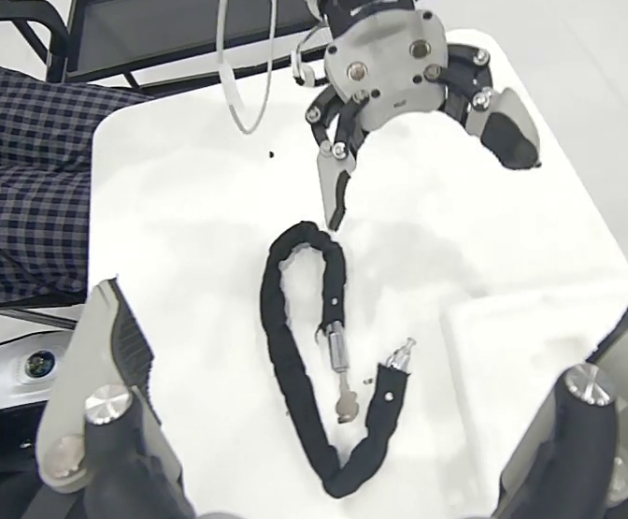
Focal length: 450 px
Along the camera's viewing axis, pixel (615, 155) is 114.4cm out.
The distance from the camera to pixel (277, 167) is 58.1cm.
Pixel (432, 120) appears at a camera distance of 57.6cm.
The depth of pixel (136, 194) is 59.7cm.
